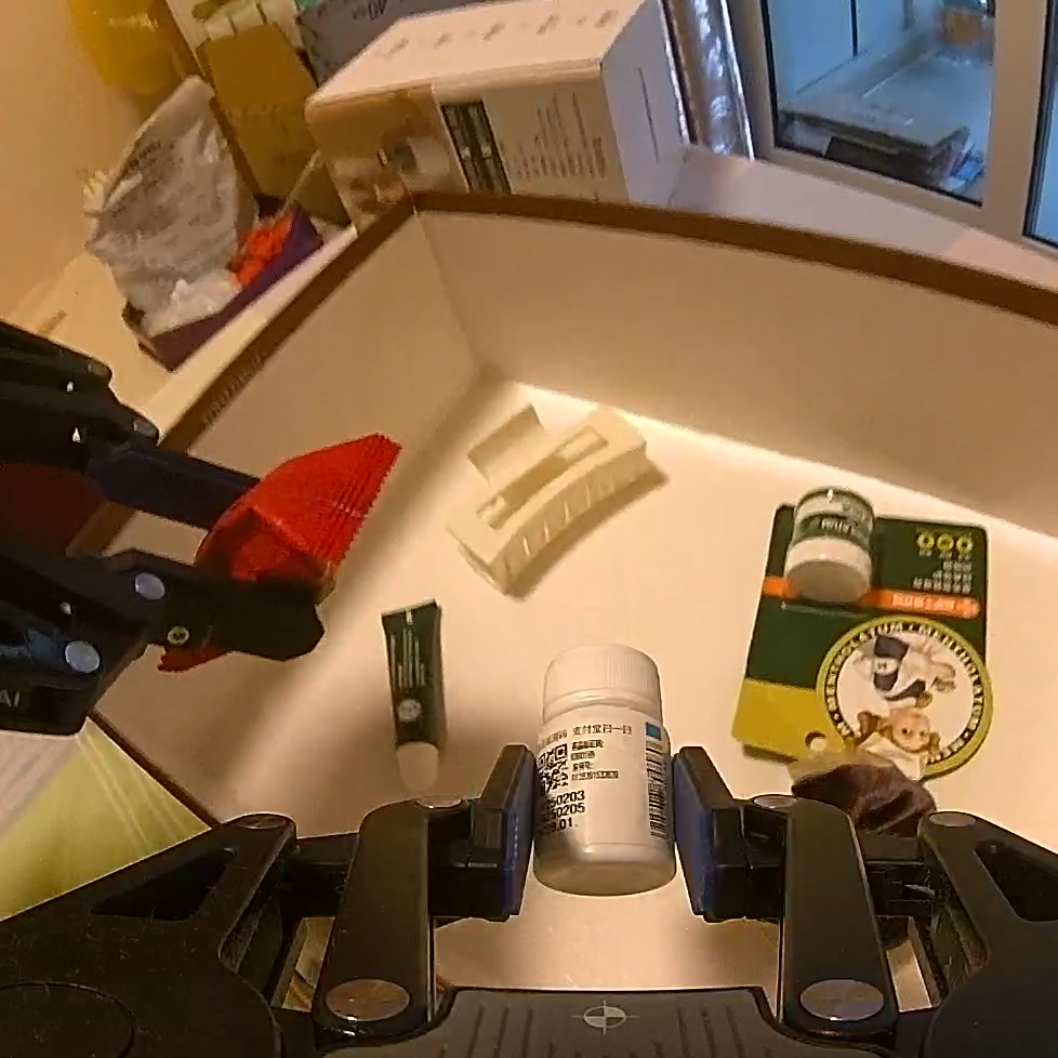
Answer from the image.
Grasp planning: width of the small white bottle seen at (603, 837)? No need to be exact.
2 cm.
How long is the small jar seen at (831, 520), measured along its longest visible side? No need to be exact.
4 cm.
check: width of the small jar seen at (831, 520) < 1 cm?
No.
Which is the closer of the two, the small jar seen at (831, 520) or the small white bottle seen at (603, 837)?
The small white bottle.
